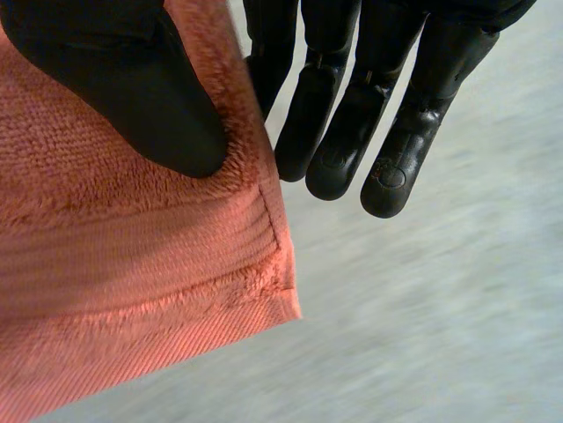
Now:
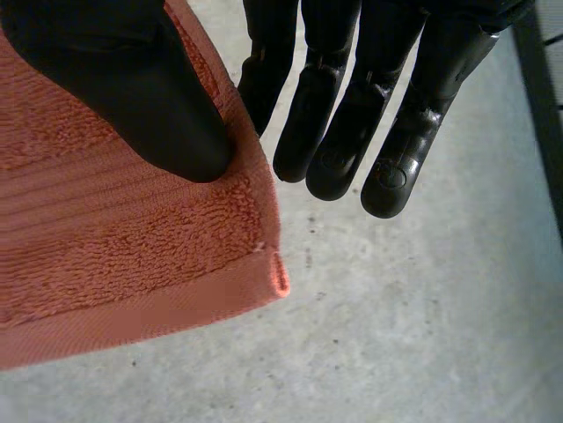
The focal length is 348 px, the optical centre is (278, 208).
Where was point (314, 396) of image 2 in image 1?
[497, 338]
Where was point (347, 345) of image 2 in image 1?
[533, 286]
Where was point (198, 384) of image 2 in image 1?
[375, 318]
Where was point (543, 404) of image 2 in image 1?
out of view
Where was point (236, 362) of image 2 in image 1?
[410, 298]
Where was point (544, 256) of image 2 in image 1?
out of view
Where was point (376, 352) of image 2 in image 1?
out of view
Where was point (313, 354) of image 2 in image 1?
[493, 293]
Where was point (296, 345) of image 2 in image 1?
[473, 283]
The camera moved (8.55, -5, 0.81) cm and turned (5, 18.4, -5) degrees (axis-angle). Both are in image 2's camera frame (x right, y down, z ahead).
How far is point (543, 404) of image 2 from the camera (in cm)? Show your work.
Match in image 1: out of view, so can't triangulate
Depth by eye ≈ 99.5 cm
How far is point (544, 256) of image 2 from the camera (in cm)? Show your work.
Match in image 1: out of view, so can't triangulate
Depth by eye ≈ 101.7 cm
